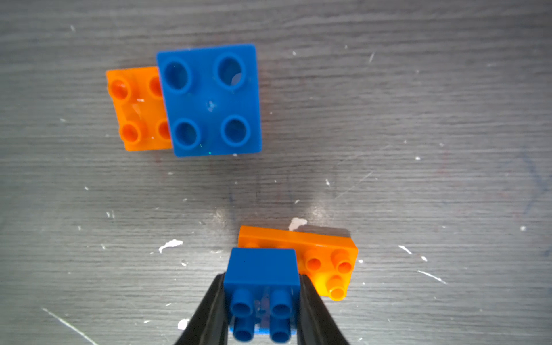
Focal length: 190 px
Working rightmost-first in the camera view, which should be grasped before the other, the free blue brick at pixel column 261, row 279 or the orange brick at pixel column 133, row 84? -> The free blue brick.
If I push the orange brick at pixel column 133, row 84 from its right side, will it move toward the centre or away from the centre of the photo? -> Away from the centre.
